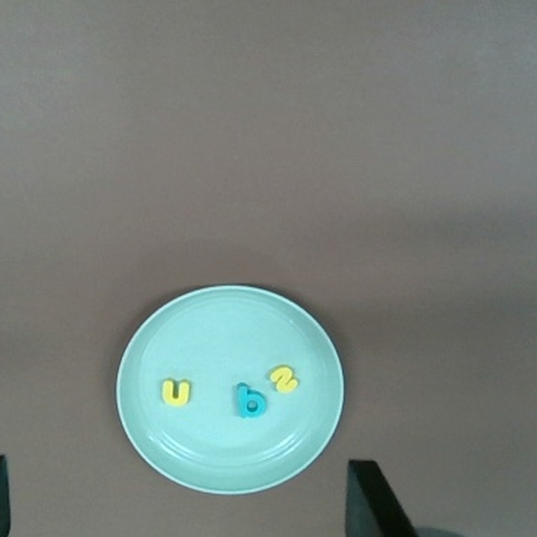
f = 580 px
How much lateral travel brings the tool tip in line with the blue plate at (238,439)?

right 31 mm

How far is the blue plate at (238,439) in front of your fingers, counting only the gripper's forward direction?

355 mm

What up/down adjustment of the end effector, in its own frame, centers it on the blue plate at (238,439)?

down 146 mm

